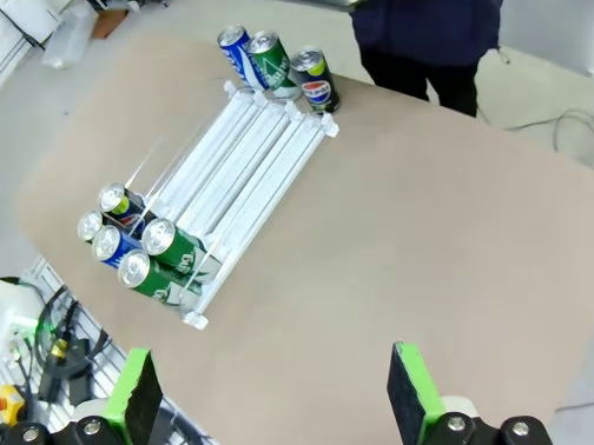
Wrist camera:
* **point (381, 440) observed depth:** 46.9 centimetres
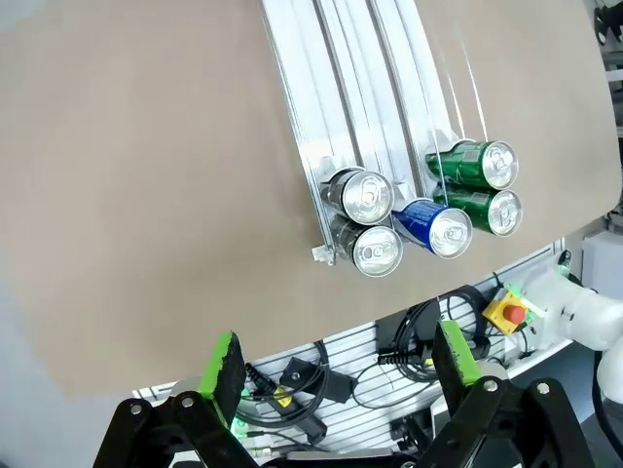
* **point (114, 107) observed depth:** 37.8 centimetres
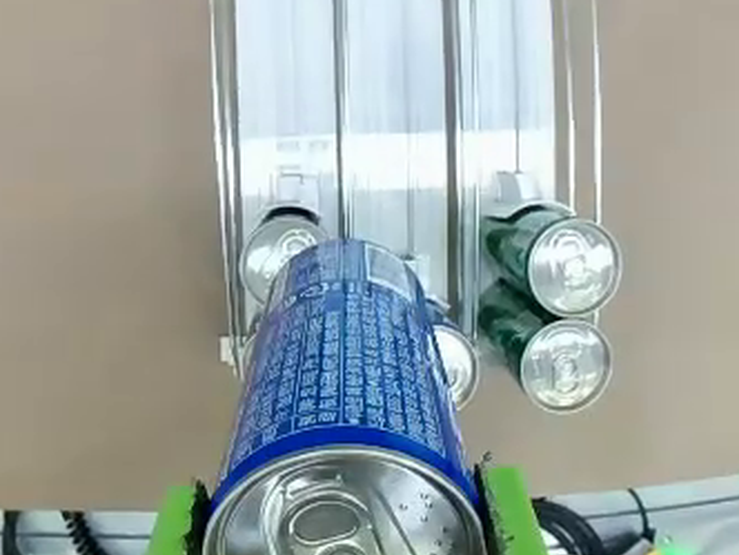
* **point (265, 36) observed depth:** 51.1 centimetres
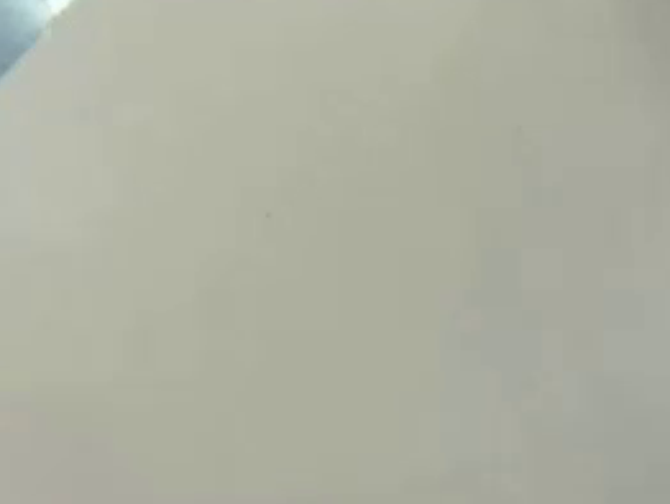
* **point (326, 390) observed depth:** 27.2 centimetres
